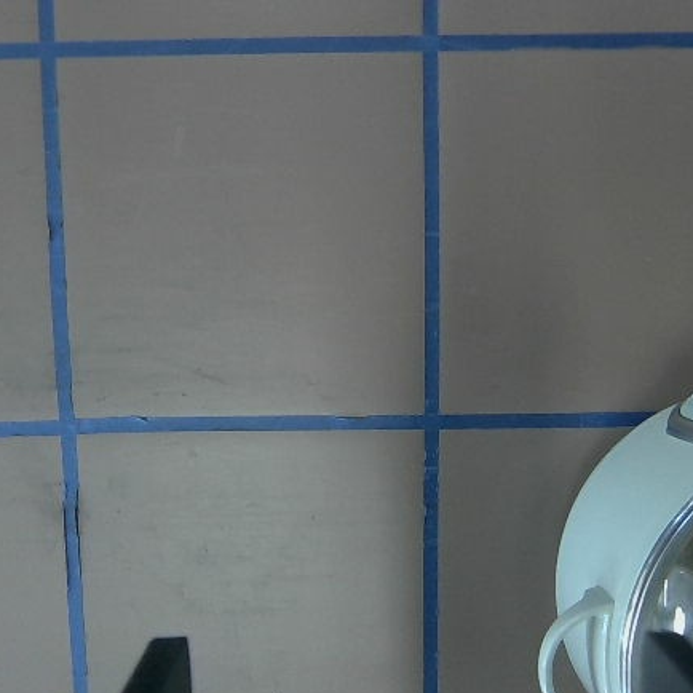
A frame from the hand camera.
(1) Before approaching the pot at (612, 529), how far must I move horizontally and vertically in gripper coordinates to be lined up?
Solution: Right 12.9 centimetres, down 4.6 centimetres.
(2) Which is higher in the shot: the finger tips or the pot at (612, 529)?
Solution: The pot at (612, 529).
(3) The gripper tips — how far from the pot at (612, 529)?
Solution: Approximately 27.4 centimetres.
